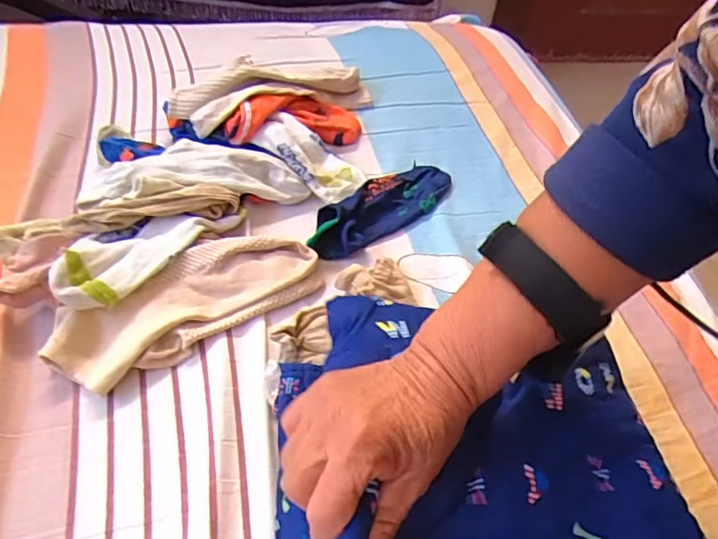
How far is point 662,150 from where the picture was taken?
0.777ft

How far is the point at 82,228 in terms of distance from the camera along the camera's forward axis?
0.45 metres

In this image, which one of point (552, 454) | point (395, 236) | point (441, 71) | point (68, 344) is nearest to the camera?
point (552, 454)

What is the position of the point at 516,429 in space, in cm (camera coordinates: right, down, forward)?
(9.6, 9.7, 32.2)

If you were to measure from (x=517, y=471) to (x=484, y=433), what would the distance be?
0.03m

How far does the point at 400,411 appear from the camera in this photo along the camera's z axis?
0.844 ft

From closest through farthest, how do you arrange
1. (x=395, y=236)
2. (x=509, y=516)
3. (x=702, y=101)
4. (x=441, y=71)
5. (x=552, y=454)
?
(x=702, y=101) < (x=509, y=516) < (x=552, y=454) < (x=395, y=236) < (x=441, y=71)

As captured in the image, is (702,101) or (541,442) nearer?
(702,101)

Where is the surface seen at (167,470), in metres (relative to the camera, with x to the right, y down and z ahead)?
(-0.135, 0.142, 0.373)

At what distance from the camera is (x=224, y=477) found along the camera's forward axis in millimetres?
363

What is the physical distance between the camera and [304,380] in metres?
0.39

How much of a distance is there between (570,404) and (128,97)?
604 millimetres

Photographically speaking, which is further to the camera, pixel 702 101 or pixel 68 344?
pixel 68 344

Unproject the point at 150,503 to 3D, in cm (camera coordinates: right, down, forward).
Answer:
(-14.0, 15.8, 35.7)

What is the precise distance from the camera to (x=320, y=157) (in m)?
0.57

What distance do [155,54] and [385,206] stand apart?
0.42 metres

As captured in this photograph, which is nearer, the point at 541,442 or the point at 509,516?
the point at 509,516

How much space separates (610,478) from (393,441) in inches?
6.33

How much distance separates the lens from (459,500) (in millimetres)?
287

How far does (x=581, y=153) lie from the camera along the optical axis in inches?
10.29

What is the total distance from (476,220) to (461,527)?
1.123 ft

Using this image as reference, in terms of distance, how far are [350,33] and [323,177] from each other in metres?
0.34

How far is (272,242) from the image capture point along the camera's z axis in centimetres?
47.5
